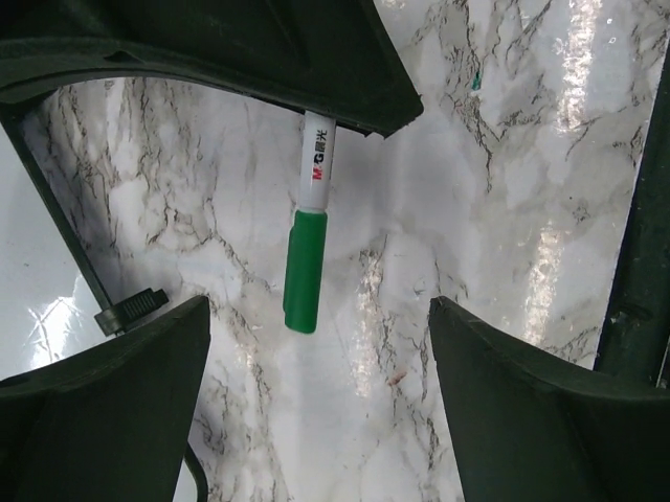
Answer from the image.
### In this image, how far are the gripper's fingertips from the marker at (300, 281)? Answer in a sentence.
Distance from the claw tips to the marker at (300, 281) is estimated at 2 centimeters.

